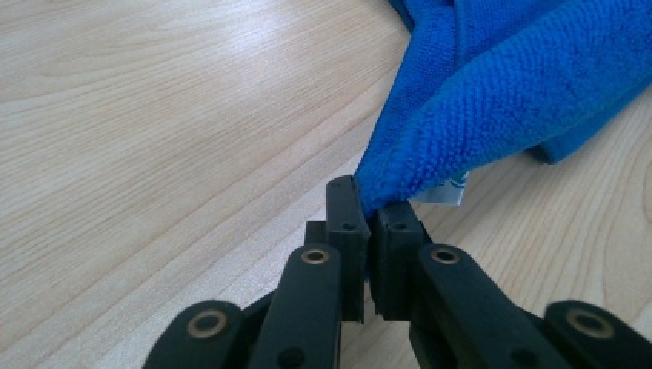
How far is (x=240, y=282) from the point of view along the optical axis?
0.11m

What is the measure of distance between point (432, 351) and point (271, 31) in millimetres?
169

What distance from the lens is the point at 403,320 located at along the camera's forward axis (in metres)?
0.08

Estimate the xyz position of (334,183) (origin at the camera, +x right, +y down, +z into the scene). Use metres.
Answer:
(0.003, 0.000, 0.107)

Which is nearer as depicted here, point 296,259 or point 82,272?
point 296,259

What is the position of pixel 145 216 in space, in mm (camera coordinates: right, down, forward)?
(-65, 12, 120)

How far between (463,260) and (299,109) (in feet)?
0.34

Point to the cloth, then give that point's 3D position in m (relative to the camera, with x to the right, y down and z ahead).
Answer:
(492,93), at (0.049, -0.026, 0.096)

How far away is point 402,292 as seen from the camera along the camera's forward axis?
0.08 metres

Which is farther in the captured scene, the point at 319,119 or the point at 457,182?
the point at 319,119

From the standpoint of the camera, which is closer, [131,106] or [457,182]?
[457,182]

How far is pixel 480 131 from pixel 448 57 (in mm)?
69

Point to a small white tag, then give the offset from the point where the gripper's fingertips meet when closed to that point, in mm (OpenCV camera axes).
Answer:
(448,192), offset (30, -4, -2)

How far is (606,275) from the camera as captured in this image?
0.12 metres

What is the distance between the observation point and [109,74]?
0.501ft

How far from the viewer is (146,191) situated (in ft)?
0.41

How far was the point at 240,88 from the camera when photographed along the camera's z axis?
0.511ft

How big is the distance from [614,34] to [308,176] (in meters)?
0.11

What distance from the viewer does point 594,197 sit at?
14.3cm
